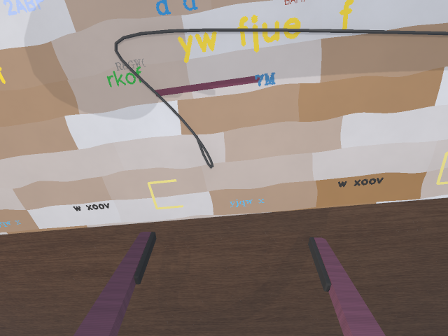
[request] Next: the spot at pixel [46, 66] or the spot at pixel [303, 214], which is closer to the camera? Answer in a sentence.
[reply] Of the spot at pixel [46, 66] and the spot at pixel [303, 214], the one in front from the camera's view is the spot at pixel [46, 66].
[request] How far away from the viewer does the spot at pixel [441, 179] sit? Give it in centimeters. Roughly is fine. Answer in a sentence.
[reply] The distance between the camera and the spot at pixel [441, 179] comes out to 33 cm.
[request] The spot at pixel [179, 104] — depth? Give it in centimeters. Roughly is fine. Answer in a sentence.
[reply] The spot at pixel [179, 104] has a depth from the camera of 30 cm.
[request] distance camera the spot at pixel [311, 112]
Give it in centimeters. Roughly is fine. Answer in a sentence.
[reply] The range from the camera to the spot at pixel [311, 112] is 30 cm.
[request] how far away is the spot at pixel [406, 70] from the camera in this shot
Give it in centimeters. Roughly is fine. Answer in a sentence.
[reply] The depth of the spot at pixel [406, 70] is 27 cm.
